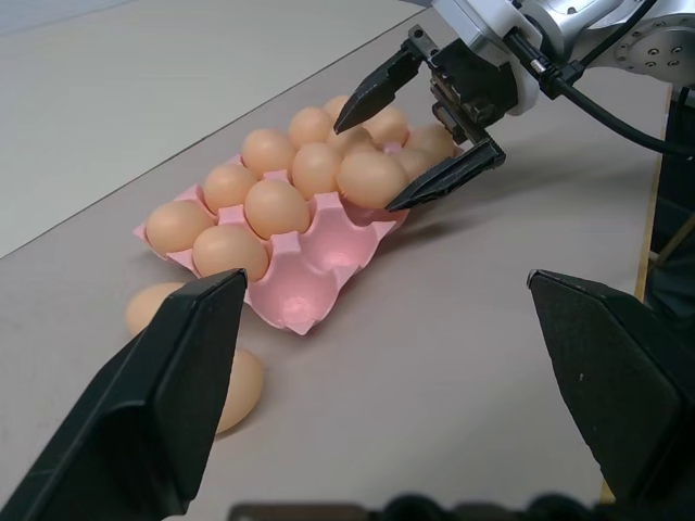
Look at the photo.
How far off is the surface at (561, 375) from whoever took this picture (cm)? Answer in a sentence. The surface at (561, 375) appears at a camera distance of 9.0 cm.
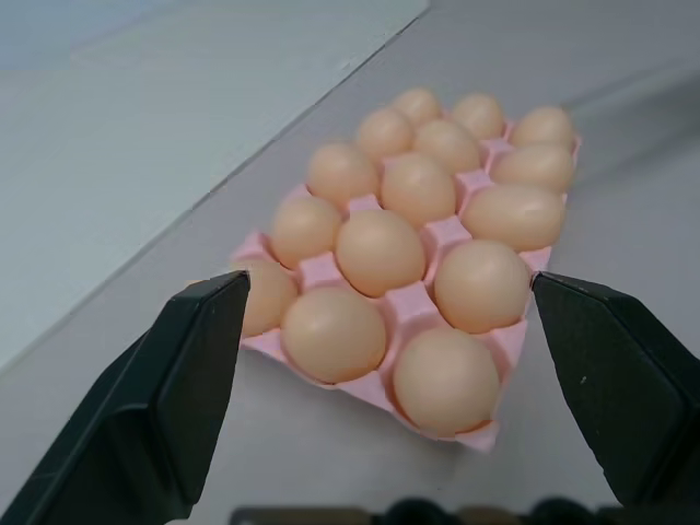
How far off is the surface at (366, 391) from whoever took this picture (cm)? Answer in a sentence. The surface at (366, 391) appears at a camera distance of 15.5 cm.
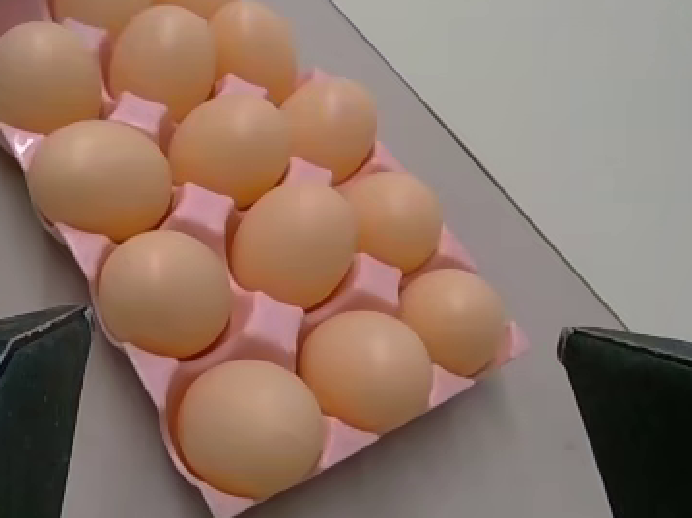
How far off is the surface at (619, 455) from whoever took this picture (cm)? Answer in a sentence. The surface at (619, 455) appears at a camera distance of 9.0 cm.
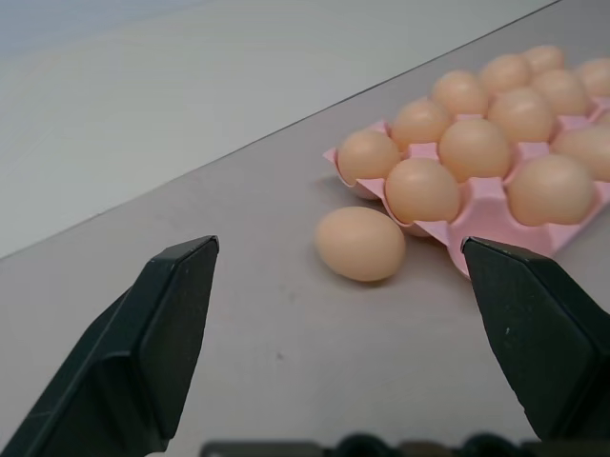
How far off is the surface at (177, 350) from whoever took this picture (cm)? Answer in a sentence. The surface at (177, 350) appears at a camera distance of 7.4 cm.
